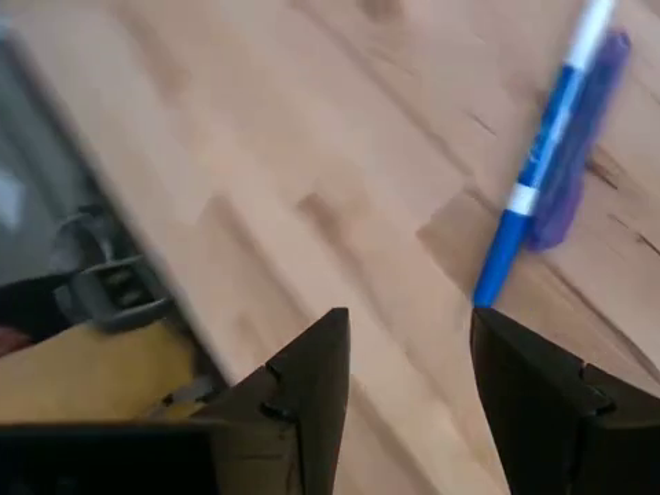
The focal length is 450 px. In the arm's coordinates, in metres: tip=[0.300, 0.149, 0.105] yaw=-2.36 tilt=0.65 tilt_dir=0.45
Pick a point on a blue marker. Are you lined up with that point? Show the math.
Blue marker: at (509, 238)
Going straight down, the gripper lands at: (544, 257)
Error right in the image ≈ -0.013 m
Error up in the image ≈ 0.008 m
Image right, in the arm's axes = (cos(yaw), sin(yaw)) = (cos(-2.36), sin(-2.36)) = (-0.710, -0.704)
Image up, in the arm's axes = (-sin(yaw), cos(yaw)) = (0.704, -0.710)
Move = error right × image right + error up × image up = -0.013 × (-0.710, -0.704) + 0.008 × (0.704, -0.710) = (0.015, 0.003) m
Target = tip + move = (0.300, 0.149) + (0.015, 0.003) = (0.315, 0.152) m
Distance to move = √(0.015² + 0.003²) = 0.015 m
Lined up (within 0.02 m)? 0.015 < 0.02, so yes
